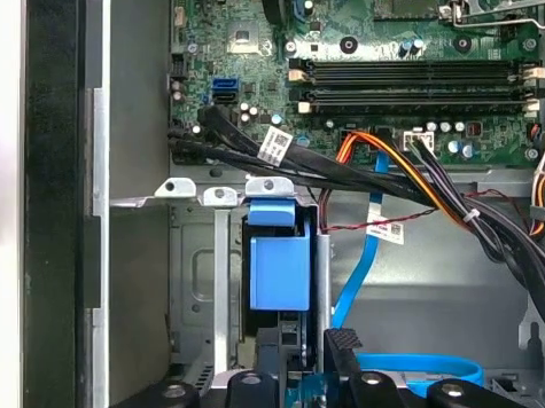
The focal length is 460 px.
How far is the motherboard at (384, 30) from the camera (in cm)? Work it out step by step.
Actual size: about 24.1 cm
Edge pixels: (171, 30), (537, 30)
Size in the image = 537 - 171 = 366 px
Distance from the camera = focal length * actual size / size in the image = 460 * 24.1 / 366 = 30.3 cm
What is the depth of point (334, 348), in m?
0.143
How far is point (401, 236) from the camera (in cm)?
25.8
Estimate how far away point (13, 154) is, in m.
0.336
